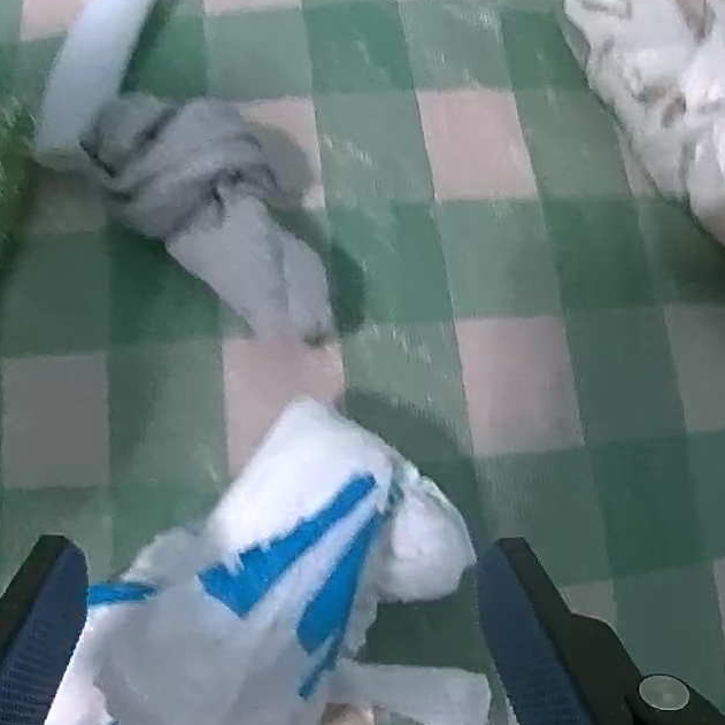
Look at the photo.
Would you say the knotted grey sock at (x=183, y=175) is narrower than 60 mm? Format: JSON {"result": true}
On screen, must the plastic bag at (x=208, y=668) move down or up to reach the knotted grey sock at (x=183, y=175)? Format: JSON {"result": "up"}
